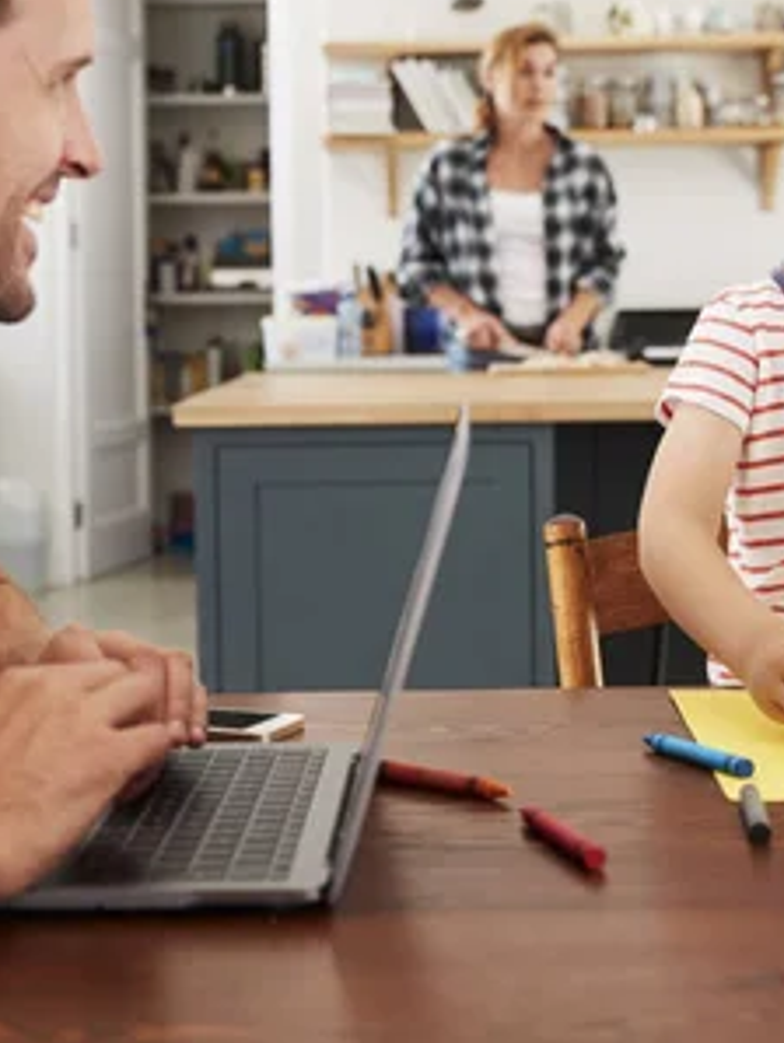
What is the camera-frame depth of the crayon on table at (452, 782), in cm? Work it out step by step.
Edge pixels: (378, 770), (510, 795)
Actual size across the line of sight ~ 7.5 cm
Size in the image = sqrt((510 - 378)**2 + (795 - 770)**2) = 134 px
Focal length ~ 1730 px
Distance from the camera = focal length * actual size / size in the image = 1730 * 7.5 / 134 = 96.8 cm
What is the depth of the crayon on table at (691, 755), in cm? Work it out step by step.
Edge pixels: (643, 737), (754, 773)
Actual size across the line of sight ~ 6.7 cm
Size in the image = sqrt((754 - 643)**2 + (773 - 737)**2) = 117 px
Distance from the camera = focal length * actual size / size in the image = 1730 * 6.7 / 117 = 99.1 cm
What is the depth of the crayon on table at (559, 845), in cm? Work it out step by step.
Edge pixels: (519, 814), (605, 868)
Actual size across the line of sight ~ 5.0 cm
Size in the image = sqrt((605 - 519)**2 + (868 - 814)**2) = 102 px
Distance from the camera = focal length * actual size / size in the image = 1730 * 5.0 / 102 = 84.8 cm
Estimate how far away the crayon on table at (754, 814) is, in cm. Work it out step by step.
Edge pixels: (743, 783), (764, 846)
Actual size across the line of sight ~ 3.4 cm
Size in the image = sqrt((764 - 743)**2 + (846 - 783)**2) = 66 px
Distance from the camera = focal length * actual size / size in the image = 1730 * 3.4 / 66 = 89.1 cm
